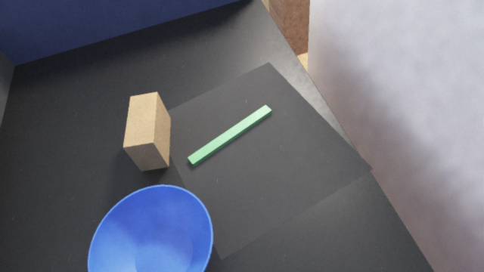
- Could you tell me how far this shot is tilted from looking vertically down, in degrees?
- Around 37°.
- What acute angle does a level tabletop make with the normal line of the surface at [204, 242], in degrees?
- Around 39°.
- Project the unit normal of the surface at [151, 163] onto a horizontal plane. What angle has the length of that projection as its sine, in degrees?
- Around 90°.
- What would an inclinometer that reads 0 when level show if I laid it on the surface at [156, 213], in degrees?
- Around 46°.
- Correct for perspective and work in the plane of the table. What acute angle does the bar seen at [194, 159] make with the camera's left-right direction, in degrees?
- Around 37°.
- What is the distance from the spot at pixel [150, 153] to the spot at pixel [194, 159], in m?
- Around 0.111 metres.
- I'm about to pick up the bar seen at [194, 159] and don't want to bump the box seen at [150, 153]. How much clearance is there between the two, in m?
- Around 0.053 metres.
